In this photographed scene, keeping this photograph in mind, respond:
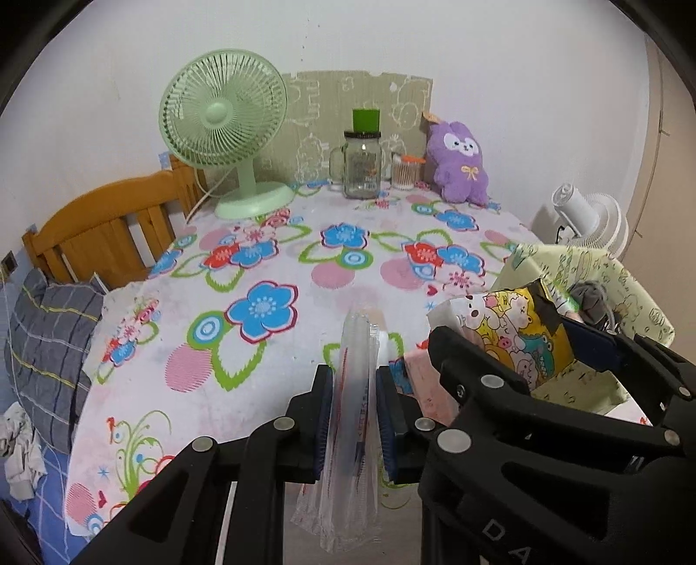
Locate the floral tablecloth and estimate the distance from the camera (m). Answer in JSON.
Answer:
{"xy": [270, 370], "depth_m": 0.226}

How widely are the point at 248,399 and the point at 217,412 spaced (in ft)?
0.100

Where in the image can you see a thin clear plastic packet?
(353, 391)

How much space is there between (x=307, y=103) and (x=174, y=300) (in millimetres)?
492

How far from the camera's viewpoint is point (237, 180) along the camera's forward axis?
0.560 m

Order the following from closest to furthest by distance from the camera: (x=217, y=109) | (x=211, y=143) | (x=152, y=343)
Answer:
1. (x=152, y=343)
2. (x=217, y=109)
3. (x=211, y=143)

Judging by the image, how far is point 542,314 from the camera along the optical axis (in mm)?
109

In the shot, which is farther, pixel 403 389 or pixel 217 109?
pixel 217 109

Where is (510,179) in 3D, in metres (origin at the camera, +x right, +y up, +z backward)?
(0.470, 0.366, -0.628)

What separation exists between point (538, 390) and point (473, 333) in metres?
0.045

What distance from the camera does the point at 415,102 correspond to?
48.4 centimetres

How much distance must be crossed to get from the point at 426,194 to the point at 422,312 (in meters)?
0.384

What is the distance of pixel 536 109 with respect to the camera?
0.466 metres

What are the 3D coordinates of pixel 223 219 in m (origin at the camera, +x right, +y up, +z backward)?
(-0.246, 0.164, -0.460)

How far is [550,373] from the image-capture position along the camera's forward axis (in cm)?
9.8

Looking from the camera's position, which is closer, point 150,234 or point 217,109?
point 217,109

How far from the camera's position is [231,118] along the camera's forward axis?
298mm

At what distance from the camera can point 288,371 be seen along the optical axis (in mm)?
226

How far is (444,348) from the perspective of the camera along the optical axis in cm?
10.0
